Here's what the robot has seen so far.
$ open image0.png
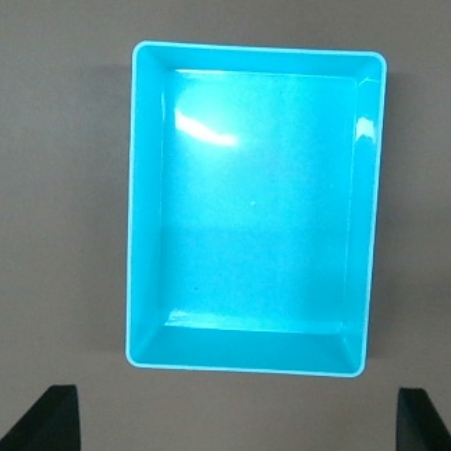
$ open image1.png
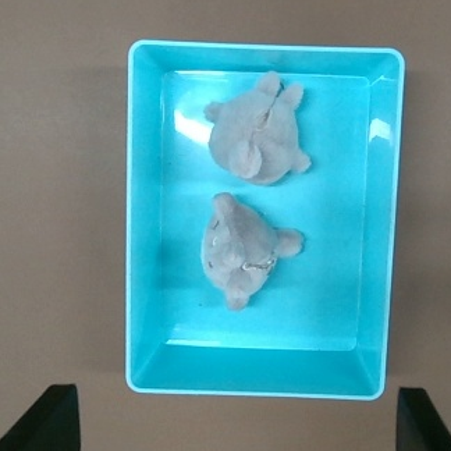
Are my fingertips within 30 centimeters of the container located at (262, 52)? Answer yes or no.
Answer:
no
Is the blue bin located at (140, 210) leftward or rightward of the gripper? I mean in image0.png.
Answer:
left
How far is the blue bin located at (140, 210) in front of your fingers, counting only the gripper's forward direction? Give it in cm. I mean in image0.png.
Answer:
approx. 39.0 centimeters
